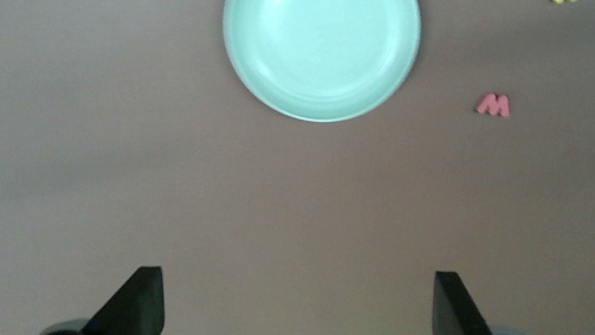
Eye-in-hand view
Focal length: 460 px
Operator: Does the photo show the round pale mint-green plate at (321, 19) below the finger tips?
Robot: No.
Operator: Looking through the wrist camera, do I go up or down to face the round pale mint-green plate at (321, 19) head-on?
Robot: Up.
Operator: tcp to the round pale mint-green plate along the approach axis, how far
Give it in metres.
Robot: 0.338 metres.
